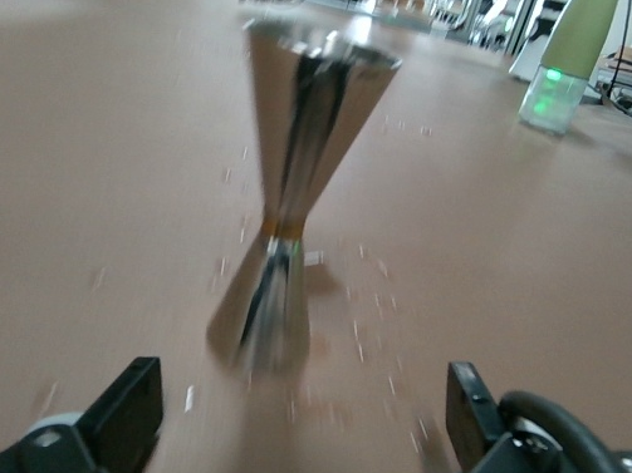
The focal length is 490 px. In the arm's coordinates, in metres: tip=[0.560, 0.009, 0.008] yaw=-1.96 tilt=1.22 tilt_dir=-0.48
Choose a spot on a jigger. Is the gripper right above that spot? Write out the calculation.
Jigger: at (295, 183)
Going straight down, the gripper lands at: (298, 411)
Error right in the image ~ -0.016 m
Error up in the image ~ 0.023 m
Image right, in the arm's axes = (cos(yaw), sin(yaw)) = (cos(-1.96), sin(-1.96)) = (-0.379, -0.925)
Image up, in the arm's axes = (-sin(yaw), cos(yaw)) = (0.925, -0.379)
Move = error right * image right + error up * image up = -0.016 * (-0.379, -0.925) + 0.023 * (0.925, -0.379) = (0.027, 0.006) m
Target = tip + move = (0.560, 0.009) + (0.027, 0.006) = (0.587, 0.015) m
Length of the move = sqrt(0.027**2 + 0.006**2) = 0.028 m
Lined up (within 0.02 m)? 0.028 >= 0.02, so no
